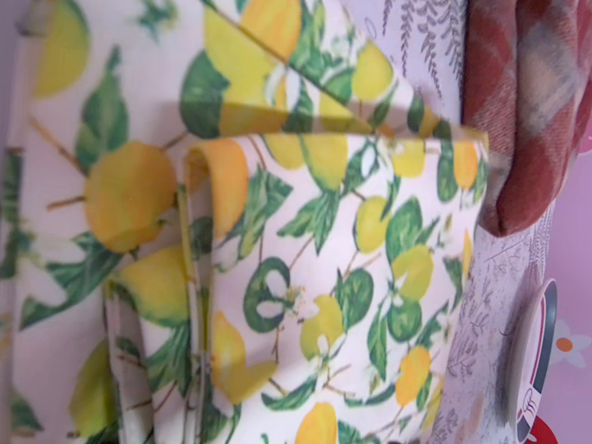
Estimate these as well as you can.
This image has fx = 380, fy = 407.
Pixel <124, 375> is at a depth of 78 millimeters.
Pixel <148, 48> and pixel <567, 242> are 660 millimeters apart.
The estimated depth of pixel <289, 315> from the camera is 106 millimeters.
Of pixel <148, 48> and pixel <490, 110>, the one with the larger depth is pixel <490, 110>.
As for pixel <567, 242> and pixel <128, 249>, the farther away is pixel <567, 242>.
